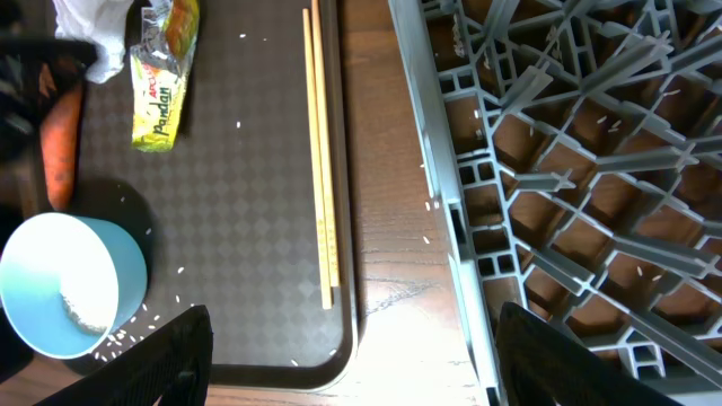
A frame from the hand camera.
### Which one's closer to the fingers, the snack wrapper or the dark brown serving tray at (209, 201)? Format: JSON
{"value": "dark brown serving tray"}

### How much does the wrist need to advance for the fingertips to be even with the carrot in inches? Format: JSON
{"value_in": 9.7}

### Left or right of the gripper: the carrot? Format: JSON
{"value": "left"}

